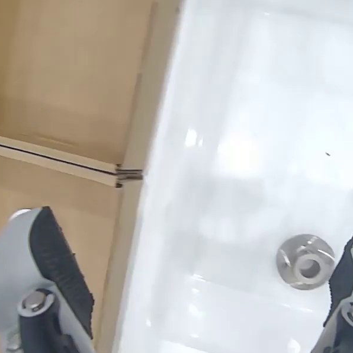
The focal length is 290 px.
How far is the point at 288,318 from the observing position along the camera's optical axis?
270 mm

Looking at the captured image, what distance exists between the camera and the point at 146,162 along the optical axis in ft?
0.970

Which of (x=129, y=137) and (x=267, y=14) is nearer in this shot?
(x=129, y=137)

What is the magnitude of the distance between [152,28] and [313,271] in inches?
9.70

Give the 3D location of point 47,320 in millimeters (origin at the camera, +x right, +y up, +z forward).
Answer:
(-34, -37, 70)

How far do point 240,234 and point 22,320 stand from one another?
23.3 cm

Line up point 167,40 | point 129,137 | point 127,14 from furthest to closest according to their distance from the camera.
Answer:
1. point 127,14
2. point 167,40
3. point 129,137

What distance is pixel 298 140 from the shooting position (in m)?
0.267

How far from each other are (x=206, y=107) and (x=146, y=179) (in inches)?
3.64

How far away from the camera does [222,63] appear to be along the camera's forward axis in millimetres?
282

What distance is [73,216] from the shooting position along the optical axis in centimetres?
31.4

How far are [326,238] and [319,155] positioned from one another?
0.270 feet

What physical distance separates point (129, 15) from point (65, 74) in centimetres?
8.7

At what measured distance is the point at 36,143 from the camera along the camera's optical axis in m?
0.300

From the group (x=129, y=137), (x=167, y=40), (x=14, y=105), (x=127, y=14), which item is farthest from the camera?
(x=14, y=105)

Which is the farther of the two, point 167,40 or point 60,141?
point 60,141

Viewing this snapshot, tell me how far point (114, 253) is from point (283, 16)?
0.263 m

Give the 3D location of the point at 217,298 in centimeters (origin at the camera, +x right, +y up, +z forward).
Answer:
(4.3, -12.9, 28.3)

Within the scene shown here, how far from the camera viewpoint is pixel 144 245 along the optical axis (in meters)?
0.299

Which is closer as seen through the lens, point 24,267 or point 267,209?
point 24,267

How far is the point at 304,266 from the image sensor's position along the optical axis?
24.8 centimetres

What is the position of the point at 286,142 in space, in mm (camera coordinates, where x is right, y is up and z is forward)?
(104, 33, 269)

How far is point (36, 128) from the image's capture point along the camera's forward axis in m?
0.322
